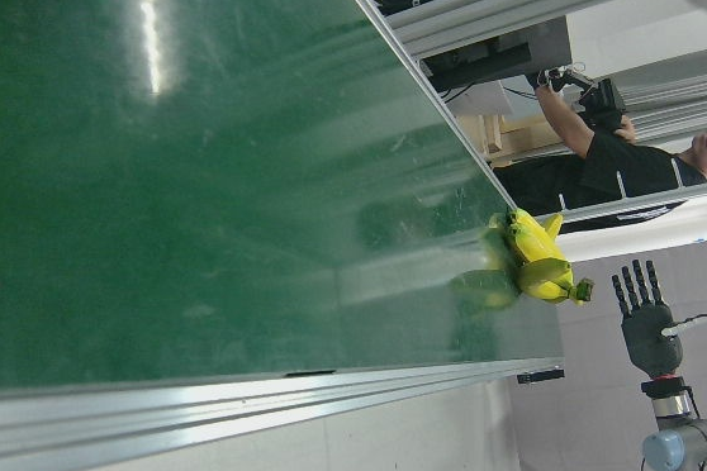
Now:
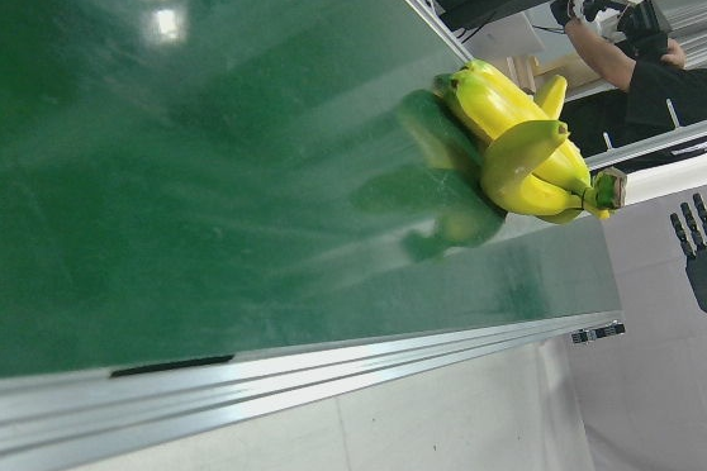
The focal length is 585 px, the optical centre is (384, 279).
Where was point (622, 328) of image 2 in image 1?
[562, 373]
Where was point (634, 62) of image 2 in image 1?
[592, 133]
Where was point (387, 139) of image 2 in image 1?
[414, 214]
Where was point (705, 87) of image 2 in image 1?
[650, 164]
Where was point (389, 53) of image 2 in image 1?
[416, 144]
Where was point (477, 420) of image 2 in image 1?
[431, 446]
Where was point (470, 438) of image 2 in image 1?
[425, 461]
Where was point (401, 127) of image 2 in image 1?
[421, 203]
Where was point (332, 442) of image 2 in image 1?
[318, 451]
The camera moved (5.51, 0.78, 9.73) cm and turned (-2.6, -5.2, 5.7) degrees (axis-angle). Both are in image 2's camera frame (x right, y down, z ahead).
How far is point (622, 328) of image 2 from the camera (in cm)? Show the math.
Same point in image 1: (562, 373)
Lens distortion: small
Corrected for the turn = (562, 373) rotated by (2.6, 5.2, -5.7) degrees = (628, 327)
Parallax in x = 628 - 622 = 6 px, too small to triangulate
Estimated depth ~ 128.6 cm
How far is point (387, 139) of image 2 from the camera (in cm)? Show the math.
Same point in image 1: (414, 214)
Lens distortion: small
Corrected for the turn = (414, 214) rotated by (2.6, 5.2, -5.7) degrees = (460, 181)
Parallax in x = 460 - 387 = 73 px
Pixels from centre = 460 - 384 = 76 px
Depth = (focal length * move right - pixels from centre * move ahead) / parallax = (585 * 5.51 - 76 * 9.73) / 73 = (3223.35 - 739.48) / 73 = 2483.87 / 73 = 34.0 cm
